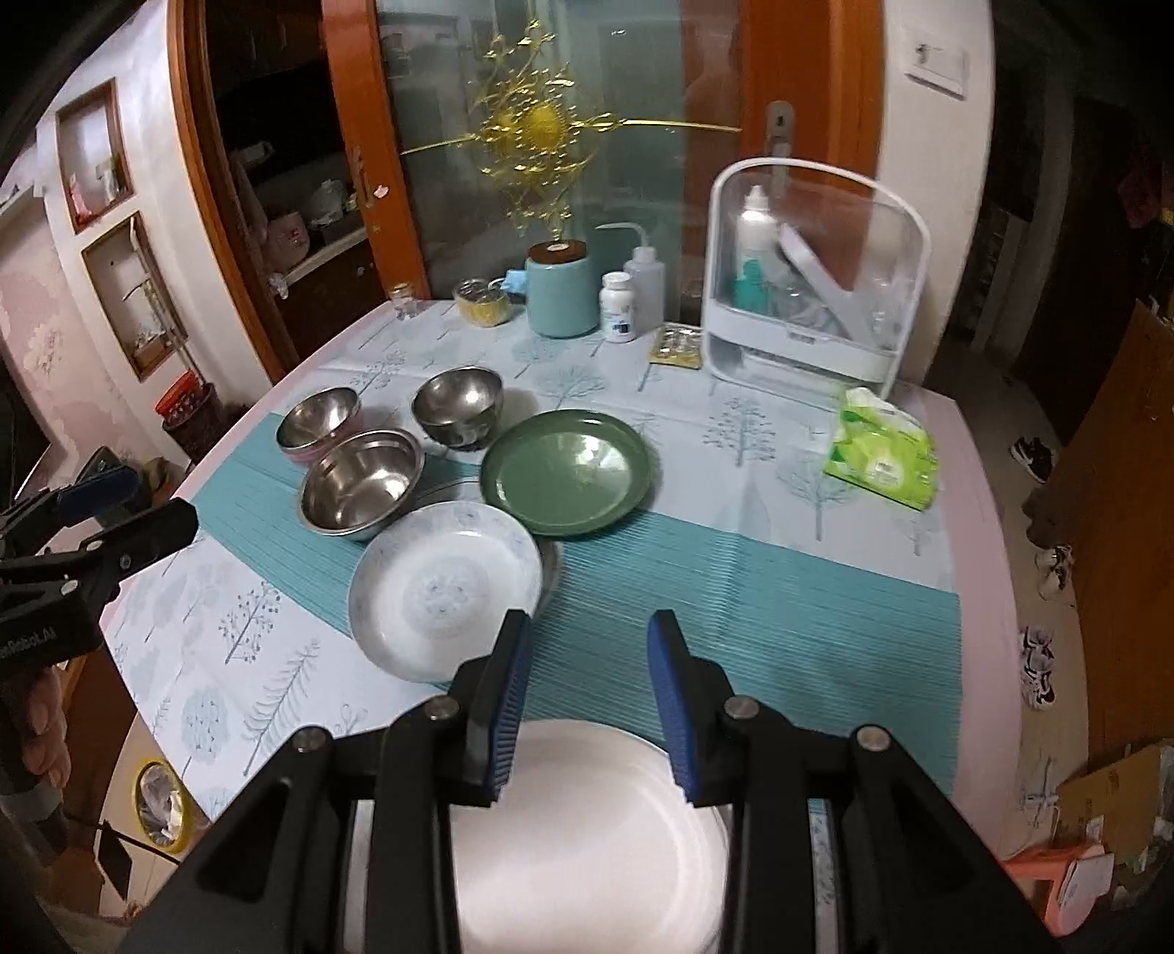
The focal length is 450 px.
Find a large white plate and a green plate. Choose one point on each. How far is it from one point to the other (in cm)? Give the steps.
Large white plate: at (434, 584), depth ≈ 39.0 cm
Green plate: at (569, 472), depth ≈ 46.2 cm
Difference in the image plane ≈ 16.2 cm
Depth difference = 46.2 − 39.0 = 7.2 cm
Straight-line distance = √(difference in the image plane² + depth difference²) = √(16.2² + 7.2²) = 17.7 cm
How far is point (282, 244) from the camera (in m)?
1.105
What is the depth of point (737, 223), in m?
0.414
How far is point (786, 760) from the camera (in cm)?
6.2
